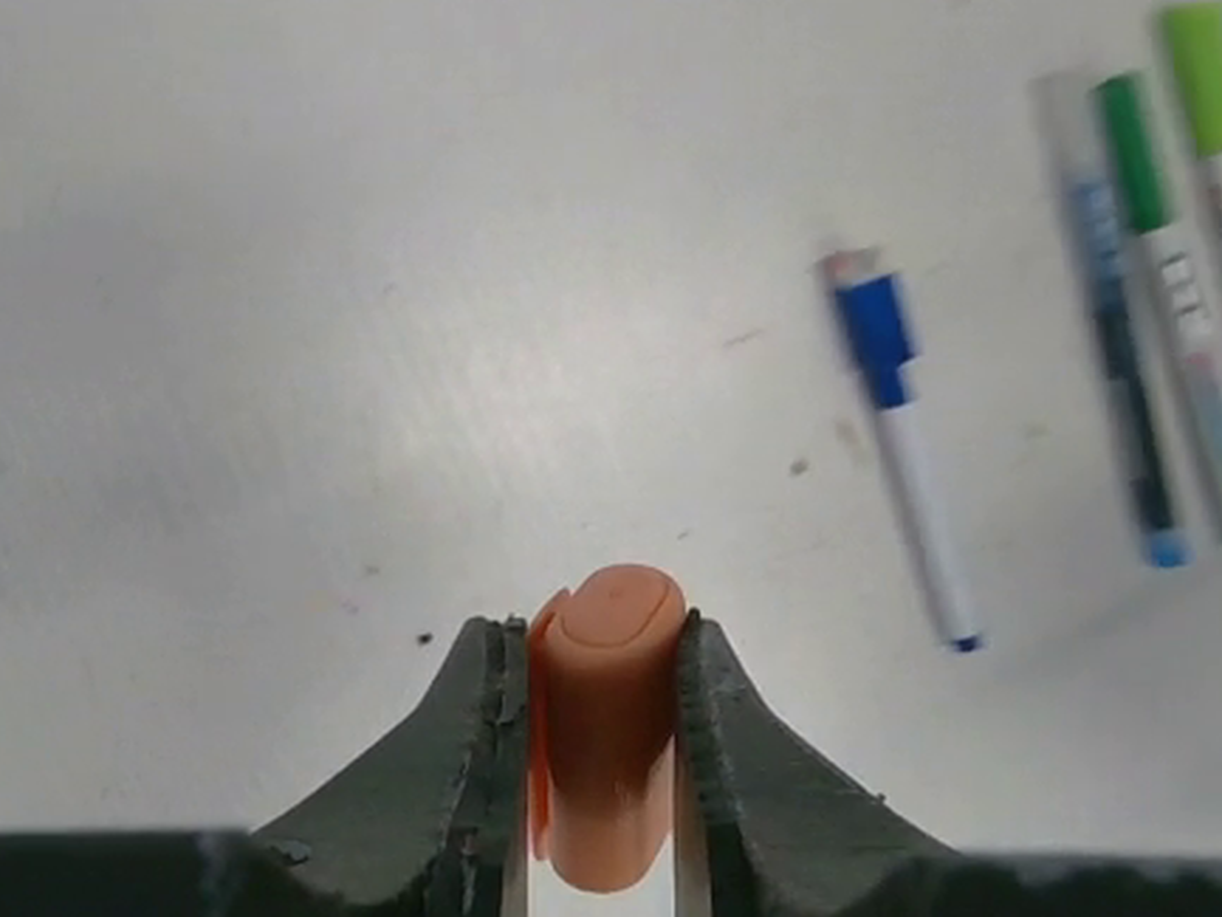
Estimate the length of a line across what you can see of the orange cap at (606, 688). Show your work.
True size: about 4.2 cm
Endpoints: (606, 568), (606, 890)
Size in pixels = 890 - 568 = 322 px
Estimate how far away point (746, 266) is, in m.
0.275
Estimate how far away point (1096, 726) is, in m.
0.321
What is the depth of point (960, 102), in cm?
28.7
